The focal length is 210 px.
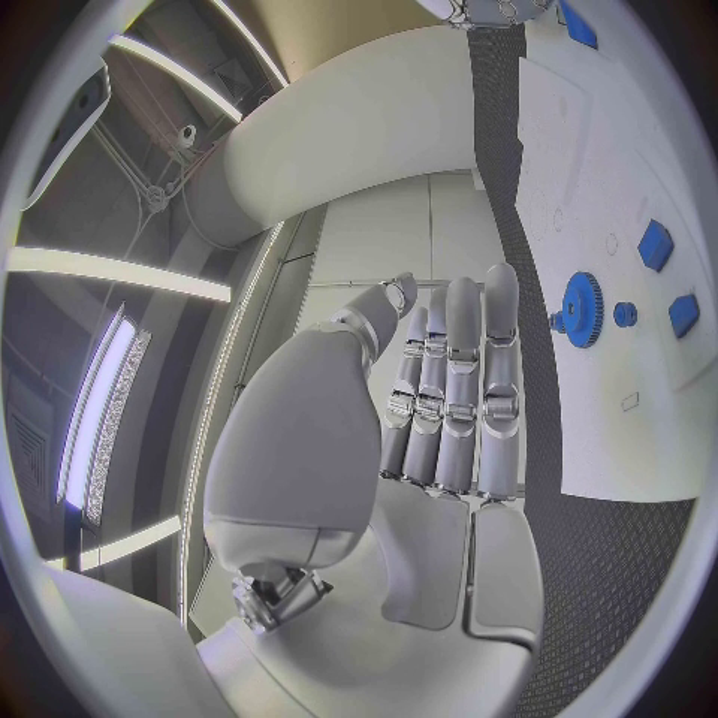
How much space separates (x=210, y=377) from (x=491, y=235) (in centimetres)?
194.3

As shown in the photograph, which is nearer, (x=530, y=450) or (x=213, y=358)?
(x=530, y=450)

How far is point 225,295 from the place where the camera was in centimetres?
117.2

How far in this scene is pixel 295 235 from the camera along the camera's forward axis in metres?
2.131

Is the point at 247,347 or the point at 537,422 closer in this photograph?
the point at 537,422

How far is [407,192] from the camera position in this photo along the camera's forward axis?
1.372 meters

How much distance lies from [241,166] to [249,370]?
129.7 cm

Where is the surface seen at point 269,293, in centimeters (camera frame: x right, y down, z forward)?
(-91.2, -52.8, 184.0)

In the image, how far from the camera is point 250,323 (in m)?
1.642

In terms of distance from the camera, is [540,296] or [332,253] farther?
[332,253]

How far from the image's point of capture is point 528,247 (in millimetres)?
246

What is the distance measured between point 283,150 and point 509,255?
56.11 inches

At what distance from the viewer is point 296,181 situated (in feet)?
4.007

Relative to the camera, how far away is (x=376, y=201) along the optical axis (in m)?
1.444

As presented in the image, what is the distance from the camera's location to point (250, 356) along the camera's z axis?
5.313 feet

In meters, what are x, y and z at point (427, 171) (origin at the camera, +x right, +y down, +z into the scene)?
(0.429, -1.019, 1.105)

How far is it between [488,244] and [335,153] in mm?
1068
